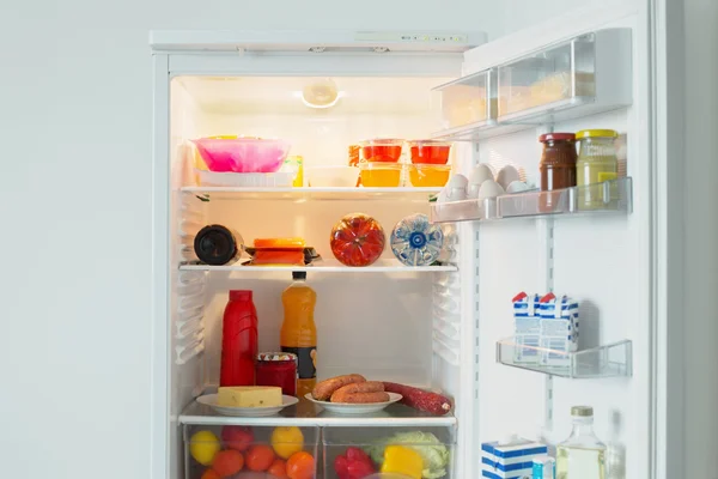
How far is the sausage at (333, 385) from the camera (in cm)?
251.6
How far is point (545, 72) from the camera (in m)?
1.784
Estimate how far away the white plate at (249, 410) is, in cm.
246.7
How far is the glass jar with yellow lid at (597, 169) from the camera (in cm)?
164.7
